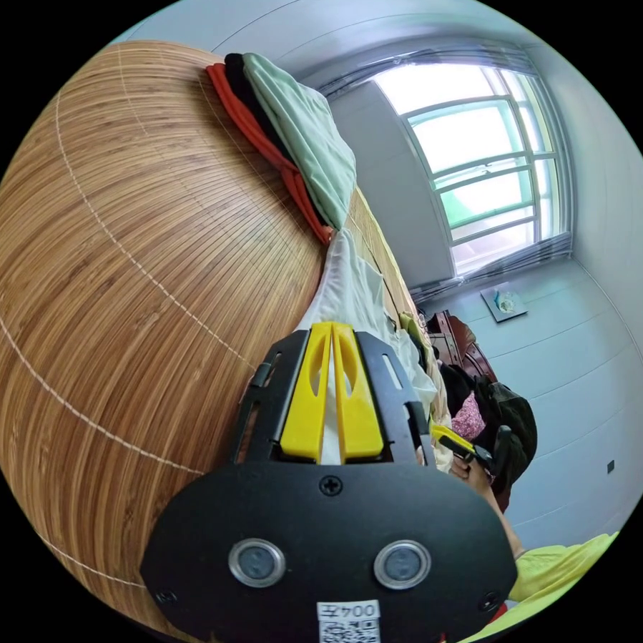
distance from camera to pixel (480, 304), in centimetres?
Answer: About 217.6 centimetres.
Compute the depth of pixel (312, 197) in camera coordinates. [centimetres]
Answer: About 25.9 centimetres.
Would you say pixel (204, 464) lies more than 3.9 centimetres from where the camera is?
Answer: Yes.
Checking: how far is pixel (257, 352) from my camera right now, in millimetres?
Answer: About 136 millimetres.
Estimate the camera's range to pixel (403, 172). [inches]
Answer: About 64.0 inches.
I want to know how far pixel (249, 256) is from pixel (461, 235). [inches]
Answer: About 110.8 inches.
